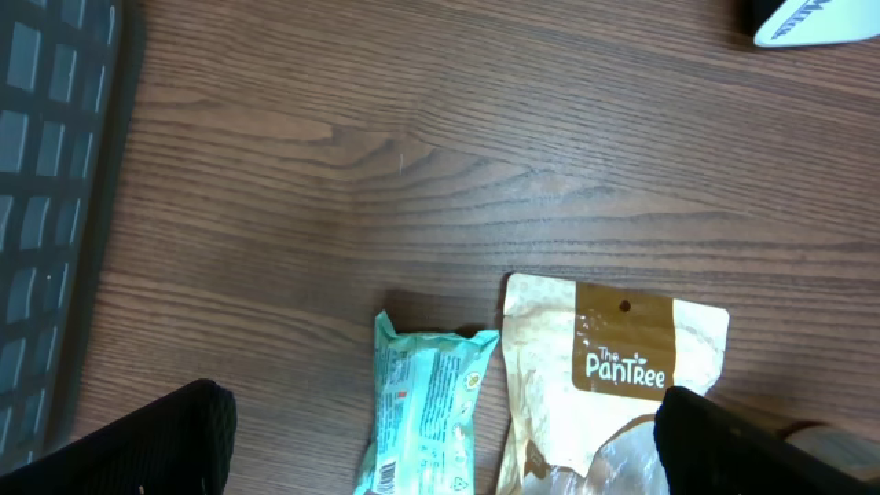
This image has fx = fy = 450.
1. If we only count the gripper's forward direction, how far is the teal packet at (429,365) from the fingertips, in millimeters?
138 mm
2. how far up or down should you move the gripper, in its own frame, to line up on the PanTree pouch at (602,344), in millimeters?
101 mm down
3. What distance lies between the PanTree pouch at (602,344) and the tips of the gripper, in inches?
8.1 in
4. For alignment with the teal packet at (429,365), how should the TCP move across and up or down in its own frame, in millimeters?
7 mm left, then 108 mm down
